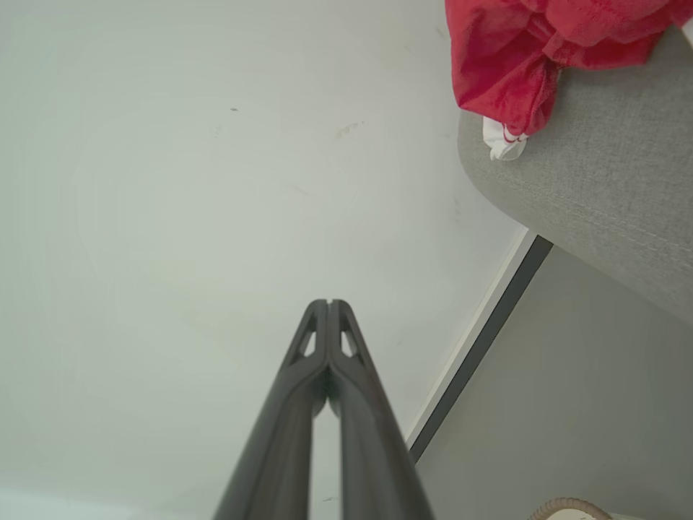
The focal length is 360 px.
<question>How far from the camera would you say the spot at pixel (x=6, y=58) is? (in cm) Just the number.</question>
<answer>45.1</answer>
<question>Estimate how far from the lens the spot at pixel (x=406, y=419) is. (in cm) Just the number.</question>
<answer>81.7</answer>
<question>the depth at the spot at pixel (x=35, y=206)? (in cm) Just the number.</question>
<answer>53.0</answer>
